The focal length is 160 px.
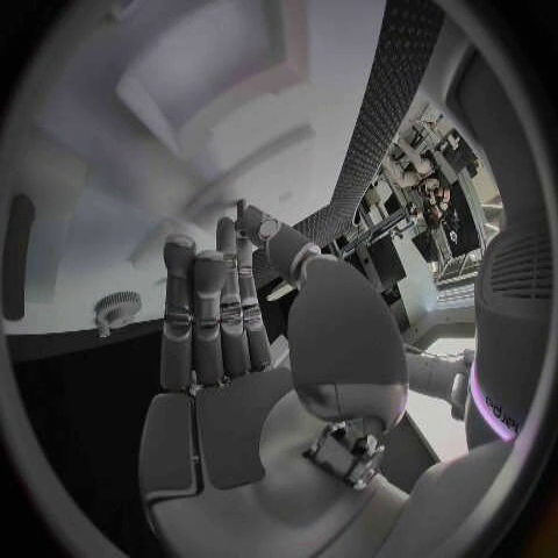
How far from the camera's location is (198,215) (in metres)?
0.12

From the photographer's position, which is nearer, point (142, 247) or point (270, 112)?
point (270, 112)

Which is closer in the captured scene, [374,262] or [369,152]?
[369,152]

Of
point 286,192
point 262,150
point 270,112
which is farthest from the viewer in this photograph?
point 286,192

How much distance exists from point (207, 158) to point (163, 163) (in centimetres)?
2.7

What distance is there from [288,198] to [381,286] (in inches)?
46.55

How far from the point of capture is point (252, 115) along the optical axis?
6.9cm

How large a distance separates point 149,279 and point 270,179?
0.16 m

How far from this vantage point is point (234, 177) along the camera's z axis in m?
0.10

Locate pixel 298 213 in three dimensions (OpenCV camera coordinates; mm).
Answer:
(34, -77, 221)

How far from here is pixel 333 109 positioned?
85 mm

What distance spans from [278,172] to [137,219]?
0.11 metres

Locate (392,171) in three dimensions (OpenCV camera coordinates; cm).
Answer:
(166.3, -121.3, 164.3)

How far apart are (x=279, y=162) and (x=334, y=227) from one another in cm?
35.7

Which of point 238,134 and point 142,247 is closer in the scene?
point 238,134

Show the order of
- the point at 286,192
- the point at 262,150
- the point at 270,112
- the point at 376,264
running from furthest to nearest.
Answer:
the point at 376,264 > the point at 286,192 > the point at 262,150 > the point at 270,112

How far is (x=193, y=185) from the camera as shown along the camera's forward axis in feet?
0.30

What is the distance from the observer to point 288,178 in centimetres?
13.4

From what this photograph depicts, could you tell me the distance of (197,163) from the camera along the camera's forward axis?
0.08 meters

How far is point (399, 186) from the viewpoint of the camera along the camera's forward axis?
1698 millimetres

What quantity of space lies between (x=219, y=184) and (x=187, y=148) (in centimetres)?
3.7

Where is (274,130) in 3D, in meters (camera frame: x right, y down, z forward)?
(0.000, -0.077, 0.084)

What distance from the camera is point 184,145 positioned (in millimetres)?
64
